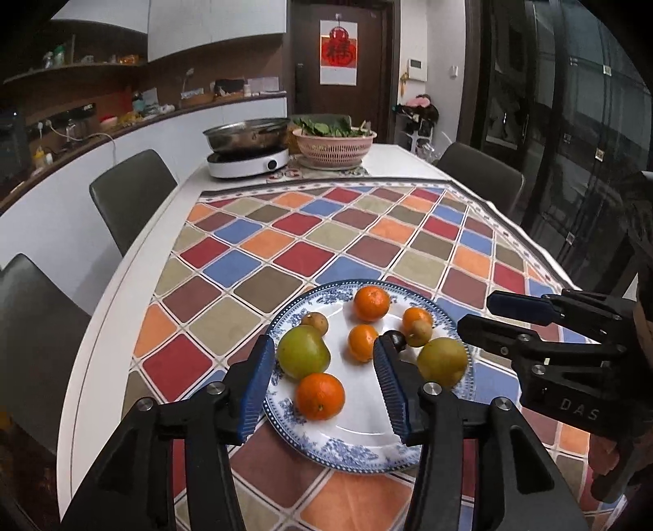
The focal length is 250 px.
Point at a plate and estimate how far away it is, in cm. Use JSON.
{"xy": [357, 441], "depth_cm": 17.3}
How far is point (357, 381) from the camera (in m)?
0.220
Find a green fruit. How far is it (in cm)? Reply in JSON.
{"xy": [302, 353], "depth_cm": 20.0}
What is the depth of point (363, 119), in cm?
197.1
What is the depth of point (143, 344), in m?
0.241
